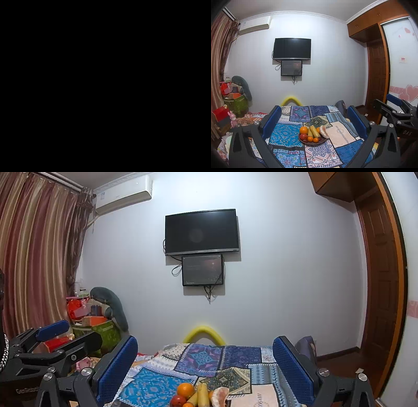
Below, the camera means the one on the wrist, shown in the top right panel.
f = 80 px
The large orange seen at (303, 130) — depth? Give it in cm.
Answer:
About 45.6cm.
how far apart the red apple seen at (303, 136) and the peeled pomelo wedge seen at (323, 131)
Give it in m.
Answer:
About 0.128m.
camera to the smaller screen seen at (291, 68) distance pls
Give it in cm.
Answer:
About 138.9cm.
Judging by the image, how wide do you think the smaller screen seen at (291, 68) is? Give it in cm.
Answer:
About 40.1cm.
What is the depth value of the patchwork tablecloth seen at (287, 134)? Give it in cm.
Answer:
About 44.4cm.
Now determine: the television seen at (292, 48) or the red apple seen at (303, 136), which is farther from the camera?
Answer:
The television.
